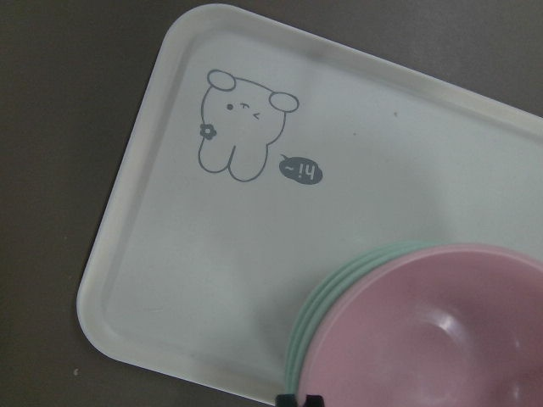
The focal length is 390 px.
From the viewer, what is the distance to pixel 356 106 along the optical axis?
0.25m

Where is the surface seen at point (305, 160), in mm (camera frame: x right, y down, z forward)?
(22, -29, 251)

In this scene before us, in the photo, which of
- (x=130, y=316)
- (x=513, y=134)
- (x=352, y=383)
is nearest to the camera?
(x=352, y=383)

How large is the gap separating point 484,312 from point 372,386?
72mm

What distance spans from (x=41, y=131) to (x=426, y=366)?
0.869ft

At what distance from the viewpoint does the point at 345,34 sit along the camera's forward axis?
0.834 ft

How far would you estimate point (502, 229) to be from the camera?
0.854 feet

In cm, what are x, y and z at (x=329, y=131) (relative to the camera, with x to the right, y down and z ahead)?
(3.7, -4.7, 25.2)

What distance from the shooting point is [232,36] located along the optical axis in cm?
24.7

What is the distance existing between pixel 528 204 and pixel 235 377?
22.2 cm

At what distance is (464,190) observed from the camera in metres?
0.26

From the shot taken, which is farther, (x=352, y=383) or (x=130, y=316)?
(x=130, y=316)

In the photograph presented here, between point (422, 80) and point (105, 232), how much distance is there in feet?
0.72

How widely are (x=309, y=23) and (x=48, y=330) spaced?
24.9 cm

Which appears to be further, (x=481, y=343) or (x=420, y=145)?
(x=420, y=145)

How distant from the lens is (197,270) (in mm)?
244

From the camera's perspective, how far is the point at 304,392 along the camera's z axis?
0.17 metres

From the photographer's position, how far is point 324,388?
19.8 centimetres

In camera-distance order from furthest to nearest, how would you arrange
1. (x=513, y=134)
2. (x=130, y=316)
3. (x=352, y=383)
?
(x=513, y=134) → (x=130, y=316) → (x=352, y=383)

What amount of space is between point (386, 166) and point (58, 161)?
20.4 centimetres

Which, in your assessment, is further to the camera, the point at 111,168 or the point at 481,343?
the point at 111,168

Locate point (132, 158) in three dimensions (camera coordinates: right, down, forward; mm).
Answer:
(-84, -29, 239)

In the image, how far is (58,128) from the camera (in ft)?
0.79
